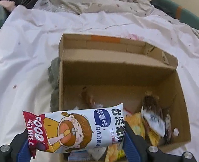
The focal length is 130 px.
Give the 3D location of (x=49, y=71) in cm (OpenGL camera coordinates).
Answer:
(-14.7, 3.0, -37.7)

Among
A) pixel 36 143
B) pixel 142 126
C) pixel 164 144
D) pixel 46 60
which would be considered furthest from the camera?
pixel 46 60

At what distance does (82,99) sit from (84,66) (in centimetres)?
9.2

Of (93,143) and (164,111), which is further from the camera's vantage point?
(164,111)

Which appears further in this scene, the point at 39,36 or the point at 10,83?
the point at 39,36

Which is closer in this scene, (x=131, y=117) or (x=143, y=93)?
(x=131, y=117)

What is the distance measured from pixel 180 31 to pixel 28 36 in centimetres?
87.2

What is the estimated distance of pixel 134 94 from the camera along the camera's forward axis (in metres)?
0.353

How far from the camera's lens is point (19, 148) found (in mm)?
66

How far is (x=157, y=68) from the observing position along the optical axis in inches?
11.44

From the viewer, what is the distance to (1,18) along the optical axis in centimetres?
34.4

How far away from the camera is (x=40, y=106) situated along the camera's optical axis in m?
0.309

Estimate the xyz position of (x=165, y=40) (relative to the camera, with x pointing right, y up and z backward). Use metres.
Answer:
(0.387, 0.234, -0.677)

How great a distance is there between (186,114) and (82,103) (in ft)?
0.841

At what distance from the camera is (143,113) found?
0.263 meters

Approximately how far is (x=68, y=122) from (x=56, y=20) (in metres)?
0.671

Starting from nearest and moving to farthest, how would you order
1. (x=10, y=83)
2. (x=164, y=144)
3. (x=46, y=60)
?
(x=164, y=144) → (x=10, y=83) → (x=46, y=60)

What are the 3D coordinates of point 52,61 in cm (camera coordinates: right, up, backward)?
(-14.4, 6.1, -38.4)

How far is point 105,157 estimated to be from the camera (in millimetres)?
205

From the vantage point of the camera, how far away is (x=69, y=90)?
1.037ft

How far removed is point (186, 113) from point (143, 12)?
94.1 centimetres

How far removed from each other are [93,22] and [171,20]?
0.692 m

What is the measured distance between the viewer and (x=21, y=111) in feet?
0.920
